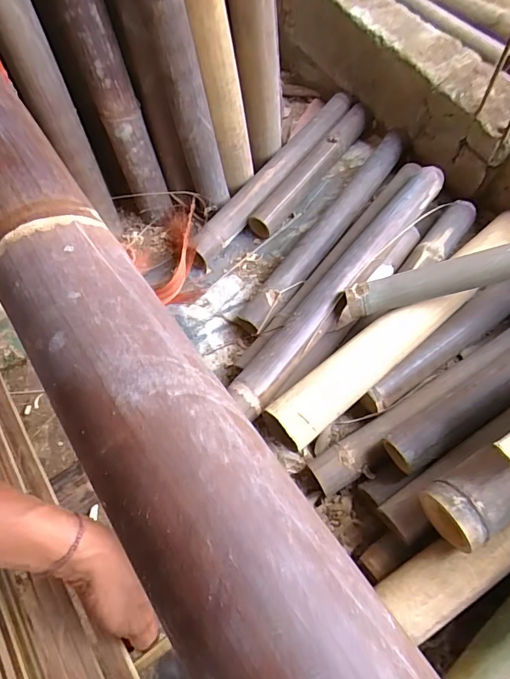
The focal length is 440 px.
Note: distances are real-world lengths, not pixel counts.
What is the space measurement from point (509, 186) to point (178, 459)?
3.064ft

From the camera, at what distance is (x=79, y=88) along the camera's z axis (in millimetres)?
820

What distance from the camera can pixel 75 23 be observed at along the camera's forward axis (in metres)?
0.699

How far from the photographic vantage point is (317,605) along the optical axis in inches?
5.25

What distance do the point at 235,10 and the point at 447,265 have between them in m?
0.612

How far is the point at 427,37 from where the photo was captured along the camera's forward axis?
95.0cm

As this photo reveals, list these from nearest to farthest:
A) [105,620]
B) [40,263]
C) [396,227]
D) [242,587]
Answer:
[242,587] < [40,263] < [105,620] < [396,227]

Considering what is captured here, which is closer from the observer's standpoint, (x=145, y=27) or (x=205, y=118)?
(x=145, y=27)

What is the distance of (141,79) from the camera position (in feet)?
2.717

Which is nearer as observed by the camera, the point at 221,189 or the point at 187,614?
the point at 187,614

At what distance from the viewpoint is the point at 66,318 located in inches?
7.28

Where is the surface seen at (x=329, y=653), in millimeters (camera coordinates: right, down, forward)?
(22, 91, 126)

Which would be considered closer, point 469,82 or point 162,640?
point 162,640

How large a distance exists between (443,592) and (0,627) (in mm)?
476

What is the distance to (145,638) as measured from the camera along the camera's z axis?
338 millimetres

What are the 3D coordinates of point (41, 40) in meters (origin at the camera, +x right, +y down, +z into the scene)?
(-0.332, -0.466, 0.677)

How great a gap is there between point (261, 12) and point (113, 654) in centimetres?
98.5

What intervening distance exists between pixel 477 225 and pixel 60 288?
916 millimetres

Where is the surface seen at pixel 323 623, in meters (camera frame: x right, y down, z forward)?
(0.020, 0.085, 0.130)

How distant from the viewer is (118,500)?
0.515 feet

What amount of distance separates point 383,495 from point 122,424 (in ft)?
1.887

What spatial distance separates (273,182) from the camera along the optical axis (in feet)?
3.174

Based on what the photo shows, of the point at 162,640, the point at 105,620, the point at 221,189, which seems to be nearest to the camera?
the point at 105,620
